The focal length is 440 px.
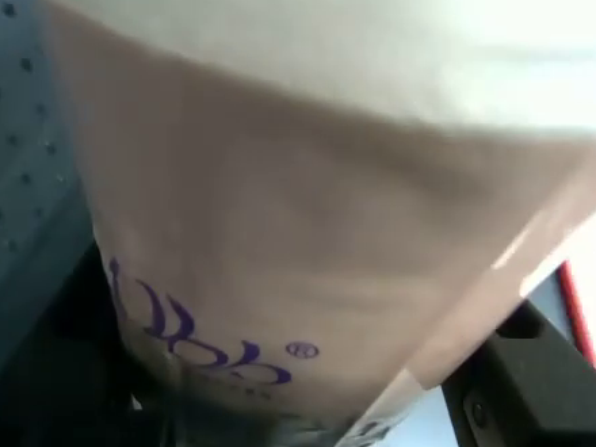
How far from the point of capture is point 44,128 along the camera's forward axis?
26.0 centimetres

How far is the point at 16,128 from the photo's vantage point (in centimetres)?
23.8

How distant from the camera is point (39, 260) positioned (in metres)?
0.245

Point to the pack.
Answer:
[328, 216]

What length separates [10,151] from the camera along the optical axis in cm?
23.4

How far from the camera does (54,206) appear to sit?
0.270 m

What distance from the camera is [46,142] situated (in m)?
0.264
